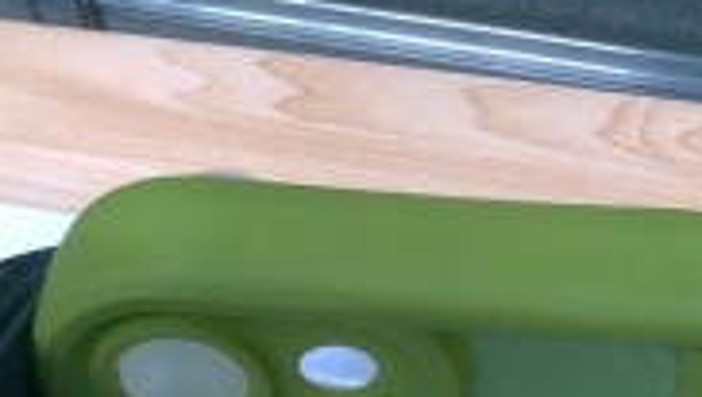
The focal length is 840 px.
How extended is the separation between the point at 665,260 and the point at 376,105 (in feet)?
0.824

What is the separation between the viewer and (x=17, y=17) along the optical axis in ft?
3.926

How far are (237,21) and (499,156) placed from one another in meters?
0.966

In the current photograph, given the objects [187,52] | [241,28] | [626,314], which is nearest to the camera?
[626,314]

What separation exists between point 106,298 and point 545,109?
0.274 metres

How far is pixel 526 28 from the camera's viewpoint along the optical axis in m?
1.251

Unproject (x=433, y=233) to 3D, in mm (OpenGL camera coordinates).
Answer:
(7, -3, -73)

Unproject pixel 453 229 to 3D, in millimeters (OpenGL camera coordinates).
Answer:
(9, -3, -74)

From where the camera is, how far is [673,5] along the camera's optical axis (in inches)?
50.69

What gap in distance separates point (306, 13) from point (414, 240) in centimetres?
119.1

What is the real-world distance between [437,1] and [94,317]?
1.247 meters

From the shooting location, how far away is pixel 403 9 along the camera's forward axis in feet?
4.133

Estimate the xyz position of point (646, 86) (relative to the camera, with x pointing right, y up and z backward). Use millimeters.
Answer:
(407, 153, -1187)

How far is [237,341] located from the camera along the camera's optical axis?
7.2 centimetres

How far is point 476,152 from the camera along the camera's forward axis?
0.311 m

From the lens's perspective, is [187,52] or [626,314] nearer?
[626,314]

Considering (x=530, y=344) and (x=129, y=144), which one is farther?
(x=129, y=144)

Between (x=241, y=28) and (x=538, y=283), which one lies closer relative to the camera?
(x=538, y=283)

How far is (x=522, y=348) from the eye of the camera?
0.073 metres

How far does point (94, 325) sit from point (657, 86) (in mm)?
1214

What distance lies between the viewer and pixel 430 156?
1.013 feet

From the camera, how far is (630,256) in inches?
2.88

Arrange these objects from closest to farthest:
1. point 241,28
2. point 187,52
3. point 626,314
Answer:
point 626,314, point 187,52, point 241,28
